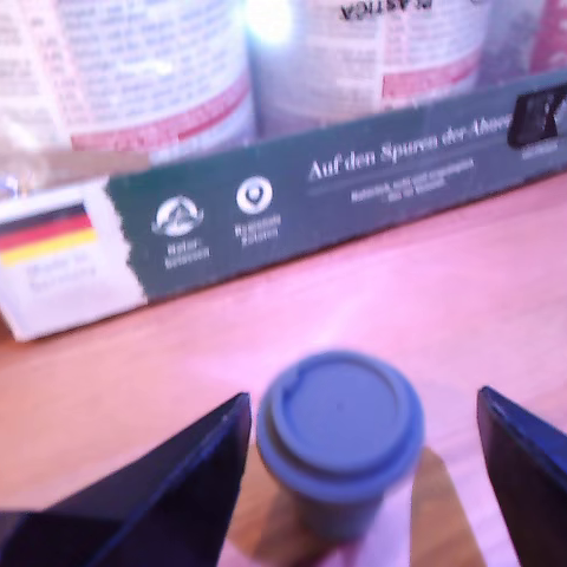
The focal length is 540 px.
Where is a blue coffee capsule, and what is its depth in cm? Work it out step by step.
Pixel: (339, 431)
Opposite edges: (288, 494), (391, 367)
Span in the image = sqrt((391 - 288)^2 + (494 - 367)^2) = 164 px
True span ≈ 3.4 cm
Depth = focal length * true span / span in the image = 540 * 3.4 / 164 = 11.2 cm
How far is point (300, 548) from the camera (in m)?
0.132
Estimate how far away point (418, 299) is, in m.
0.197
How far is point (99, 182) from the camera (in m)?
0.154
